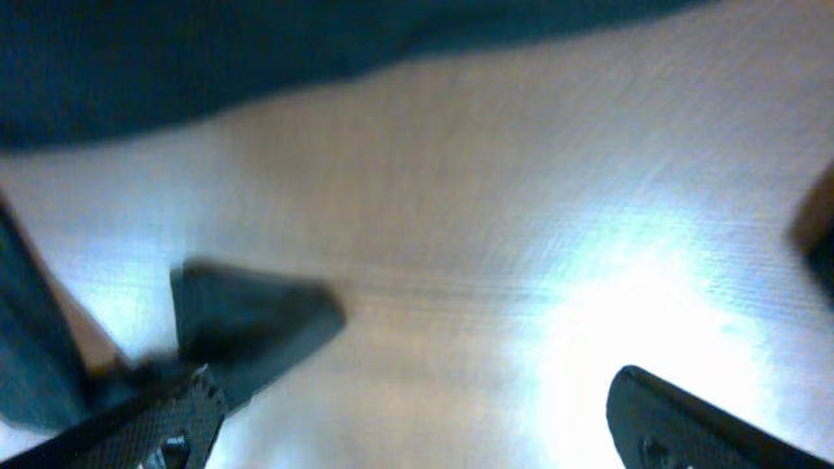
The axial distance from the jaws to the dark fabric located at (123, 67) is 17.9 cm.
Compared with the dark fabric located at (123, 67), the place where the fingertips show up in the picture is lower.
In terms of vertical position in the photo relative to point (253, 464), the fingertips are further up.
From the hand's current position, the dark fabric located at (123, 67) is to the left.
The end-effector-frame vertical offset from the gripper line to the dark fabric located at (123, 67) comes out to 5.8 cm up.
